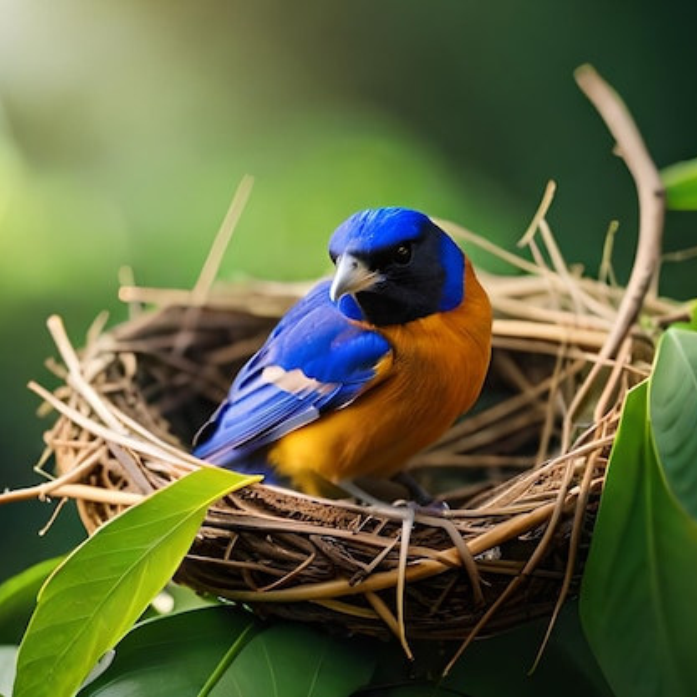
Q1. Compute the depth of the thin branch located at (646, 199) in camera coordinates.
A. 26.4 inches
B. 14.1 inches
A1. B

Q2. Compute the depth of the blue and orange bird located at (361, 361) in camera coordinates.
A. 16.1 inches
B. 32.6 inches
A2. A

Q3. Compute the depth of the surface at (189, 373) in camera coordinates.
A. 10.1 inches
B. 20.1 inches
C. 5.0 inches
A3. B

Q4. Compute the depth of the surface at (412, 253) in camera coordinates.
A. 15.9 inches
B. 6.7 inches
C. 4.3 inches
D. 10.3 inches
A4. A

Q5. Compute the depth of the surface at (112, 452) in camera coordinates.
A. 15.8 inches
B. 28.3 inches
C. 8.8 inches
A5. A

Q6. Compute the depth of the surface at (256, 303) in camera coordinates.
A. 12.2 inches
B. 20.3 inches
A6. B

